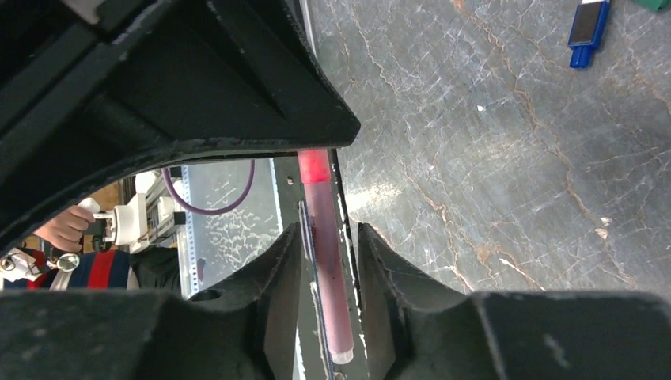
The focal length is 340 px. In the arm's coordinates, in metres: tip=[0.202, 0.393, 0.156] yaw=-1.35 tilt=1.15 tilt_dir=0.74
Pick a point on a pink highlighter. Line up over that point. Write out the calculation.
Pink highlighter: pixel (313, 158)
Spot straight below the gripper: (330, 229)
Offset right in the image ≈ 0.005 m (as if seen from straight overhead; perspective puts the point's pixel left of the landing spot)
Offset up in the image ≈ 0.030 m
Image right, in the arm's axes = (cos(yaw), sin(yaw)) = (cos(-1.35), sin(-1.35)) = (0.219, -0.976)
Image up, in the arm's axes = (-sin(yaw), cos(yaw)) = (0.976, 0.219)
Move = offset right × image right + offset up × image up = 0.005 × (0.219, -0.976) + 0.030 × (0.976, 0.219) = (0.030, 0.002) m
New position = tip + move = (0.202, 0.393) + (0.030, 0.002) = (0.232, 0.395) m
Length of the move = √(0.030² + 0.002²) = 0.030 m
Lined up before moving (within 0.02 m)? 0.030 ≥ 0.02, so no
